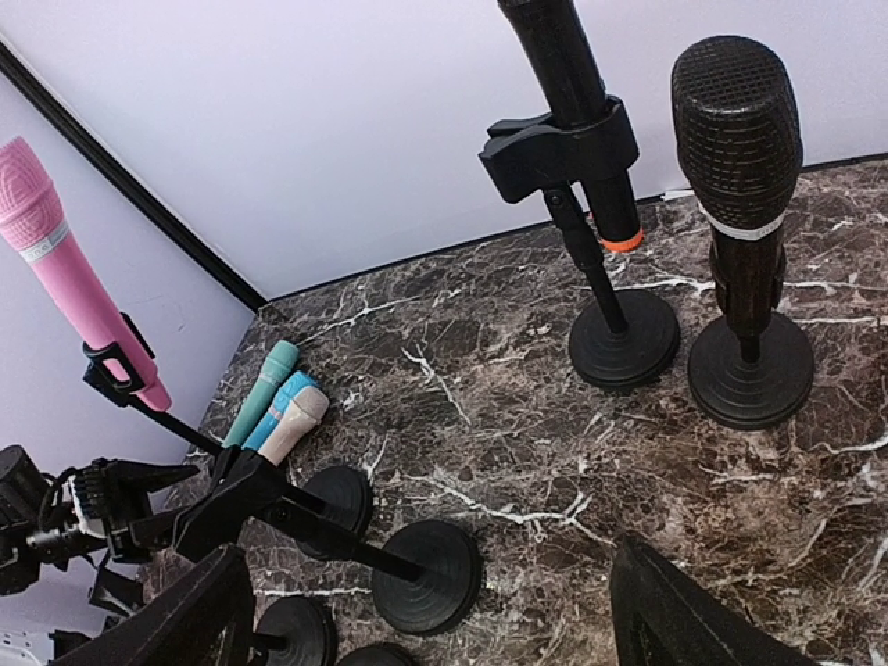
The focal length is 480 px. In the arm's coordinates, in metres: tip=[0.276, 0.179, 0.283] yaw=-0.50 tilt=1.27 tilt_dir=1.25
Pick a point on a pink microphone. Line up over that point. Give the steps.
Pink microphone: at (35, 229)
Spot straight below the gripper: (637, 645)
Error right in the image ≈ -0.196 m
Error up in the image ≈ 0.159 m
Image right, in the arm's axes = (cos(yaw), sin(yaw)) = (cos(-0.50), sin(-0.50)) = (0.878, -0.479)
Image up, in the arm's axes = (-sin(yaw), cos(yaw)) = (0.479, 0.878)
Move = error right × image right + error up × image up = -0.196 × (0.878, -0.479) + 0.159 × (0.479, 0.878) = (-0.096, 0.233) m
Target = tip + move = (0.276, 0.179) + (-0.096, 0.233) = (0.180, 0.412) m
Length of the move = √((-0.096)² + 0.233²) = 0.252 m
Already lined up (within 0.02 m)? 0.252 ≥ 0.02, so no
